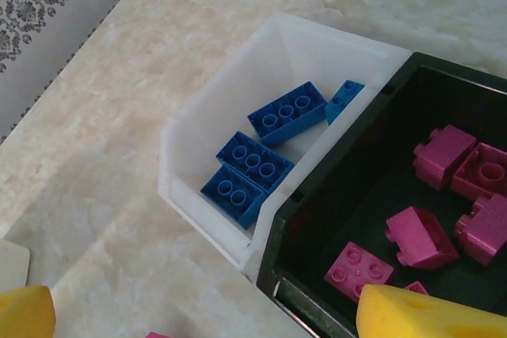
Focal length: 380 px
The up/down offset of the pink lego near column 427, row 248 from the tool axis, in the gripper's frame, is 69 mm down.
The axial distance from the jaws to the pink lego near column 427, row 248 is 107 mm.
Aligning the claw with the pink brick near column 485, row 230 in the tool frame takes 161 mm to the right and 57 mm down.
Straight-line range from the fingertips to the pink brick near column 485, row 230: 202 mm.
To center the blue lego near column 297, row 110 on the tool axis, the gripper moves 83 mm to the right and 34 mm down.
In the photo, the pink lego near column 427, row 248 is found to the right of the gripper.
